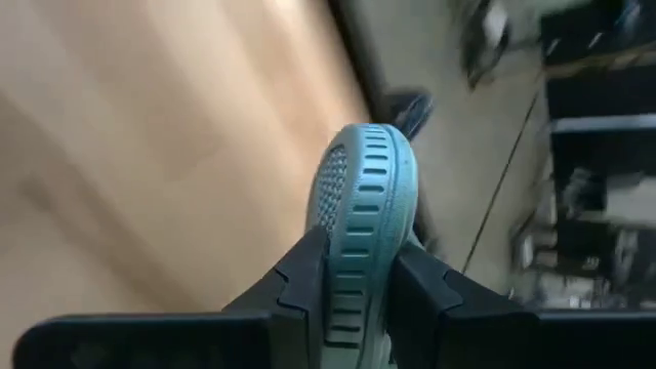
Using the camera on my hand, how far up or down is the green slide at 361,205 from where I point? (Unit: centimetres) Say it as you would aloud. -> Up by two centimetres.
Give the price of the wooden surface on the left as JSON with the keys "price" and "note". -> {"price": null, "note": "The photo doesn't show what the wooden surface cost, so I can't tell."}
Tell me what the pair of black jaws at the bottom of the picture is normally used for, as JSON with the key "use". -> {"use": "gripping and holding objects"}
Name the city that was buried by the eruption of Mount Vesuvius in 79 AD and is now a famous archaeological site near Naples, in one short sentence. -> The city was Pompeii.
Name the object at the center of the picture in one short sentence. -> It looks like a light blue-green slide sandal.
